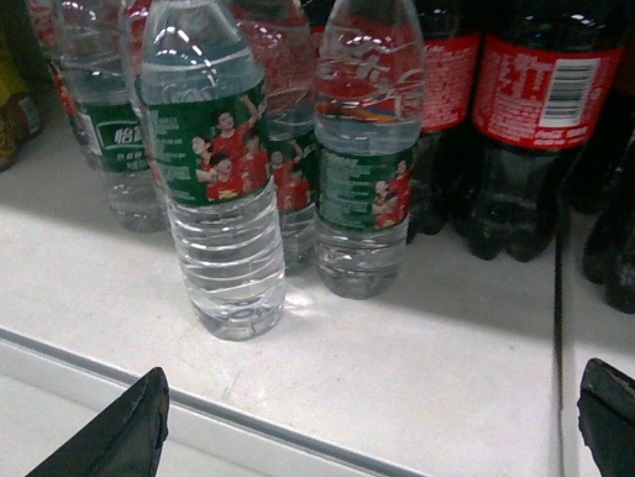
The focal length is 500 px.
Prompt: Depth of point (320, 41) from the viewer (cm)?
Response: around 28.7cm

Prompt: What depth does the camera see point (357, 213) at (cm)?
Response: around 30.2cm

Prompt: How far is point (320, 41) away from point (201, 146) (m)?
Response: around 0.105m

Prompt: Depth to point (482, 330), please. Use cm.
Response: around 32.7cm

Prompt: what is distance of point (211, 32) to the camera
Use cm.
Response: around 22.1cm

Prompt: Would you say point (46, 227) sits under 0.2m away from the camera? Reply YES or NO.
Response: NO

